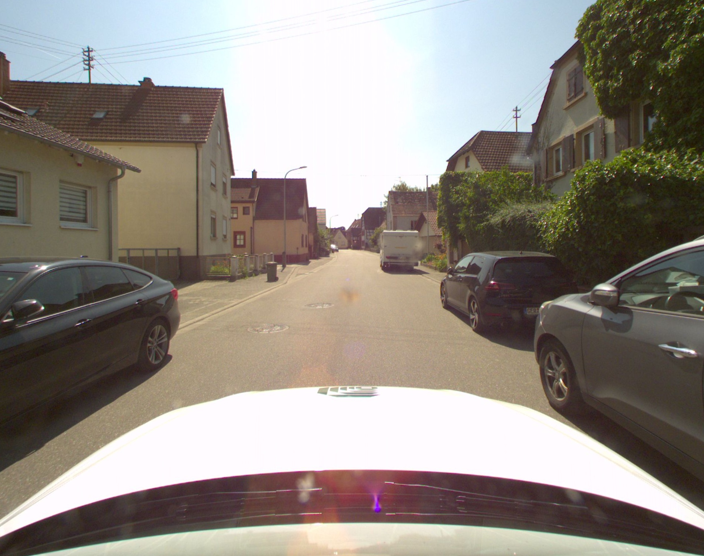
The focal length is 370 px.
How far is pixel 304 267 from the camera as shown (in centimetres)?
2969

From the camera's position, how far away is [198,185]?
56.3 ft

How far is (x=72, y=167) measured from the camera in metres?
10.1

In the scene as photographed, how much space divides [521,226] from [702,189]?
164 inches

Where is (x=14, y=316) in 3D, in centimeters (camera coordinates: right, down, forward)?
(-270, 30, 289)

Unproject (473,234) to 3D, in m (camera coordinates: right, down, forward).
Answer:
(4.58, -1.65, 13.98)

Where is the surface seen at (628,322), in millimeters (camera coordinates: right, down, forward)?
(1877, 294, 2601)

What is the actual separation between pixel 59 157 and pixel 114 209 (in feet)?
8.28

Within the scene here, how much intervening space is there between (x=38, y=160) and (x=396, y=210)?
1863 inches

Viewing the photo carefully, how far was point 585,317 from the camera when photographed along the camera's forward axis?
3043 mm

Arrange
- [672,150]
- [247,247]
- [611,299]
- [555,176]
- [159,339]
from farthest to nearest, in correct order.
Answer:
[247,247]
[555,176]
[672,150]
[159,339]
[611,299]

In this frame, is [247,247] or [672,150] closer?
[672,150]

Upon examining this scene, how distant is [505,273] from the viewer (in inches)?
247

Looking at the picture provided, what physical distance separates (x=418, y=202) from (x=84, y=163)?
48.5 meters

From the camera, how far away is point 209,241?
1878 centimetres

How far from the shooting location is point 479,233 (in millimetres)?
13330

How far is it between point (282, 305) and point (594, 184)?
7688 millimetres

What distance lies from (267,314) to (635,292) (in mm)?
7448

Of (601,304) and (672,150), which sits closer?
(601,304)

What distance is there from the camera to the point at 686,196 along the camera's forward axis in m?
5.89

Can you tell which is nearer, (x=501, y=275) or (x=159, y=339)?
(x=159, y=339)

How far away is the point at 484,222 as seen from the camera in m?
12.1

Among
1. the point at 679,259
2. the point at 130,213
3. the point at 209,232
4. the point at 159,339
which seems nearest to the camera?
the point at 679,259
